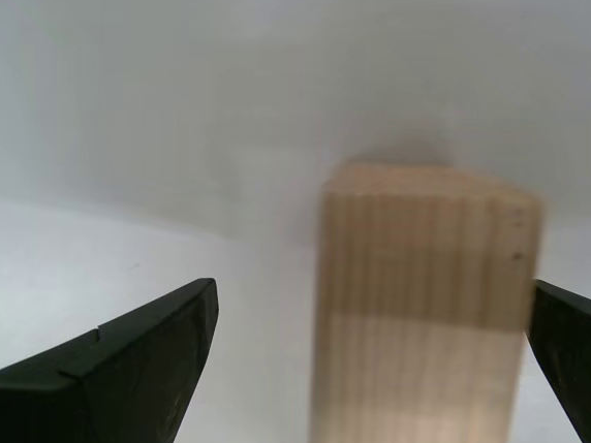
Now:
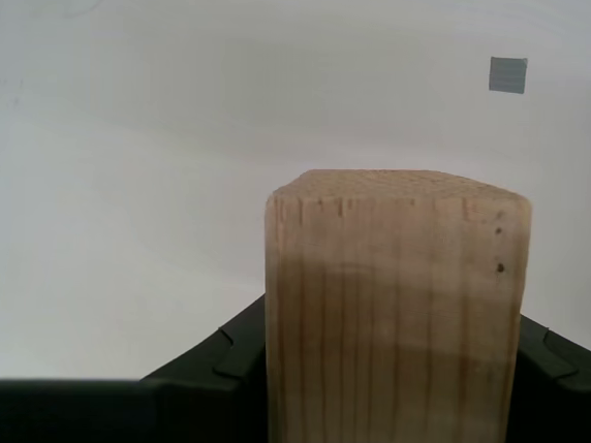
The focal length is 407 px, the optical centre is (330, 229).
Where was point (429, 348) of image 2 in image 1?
moved
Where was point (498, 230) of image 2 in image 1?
moved
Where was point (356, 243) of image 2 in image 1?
moved
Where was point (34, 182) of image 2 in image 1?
out of view
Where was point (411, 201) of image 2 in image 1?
moved
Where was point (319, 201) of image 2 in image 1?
moved
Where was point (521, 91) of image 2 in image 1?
out of view
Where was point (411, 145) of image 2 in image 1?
out of view
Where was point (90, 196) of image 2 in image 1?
out of view
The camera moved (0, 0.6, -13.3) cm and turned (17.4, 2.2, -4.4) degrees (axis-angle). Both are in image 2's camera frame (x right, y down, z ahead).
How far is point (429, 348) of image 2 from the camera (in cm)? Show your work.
In image 1: it moved, so can't triangulate
Estimated depth ≈ 6.6 cm
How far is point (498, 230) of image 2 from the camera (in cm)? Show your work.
In image 1: it moved, so can't triangulate
Estimated depth ≈ 6.2 cm
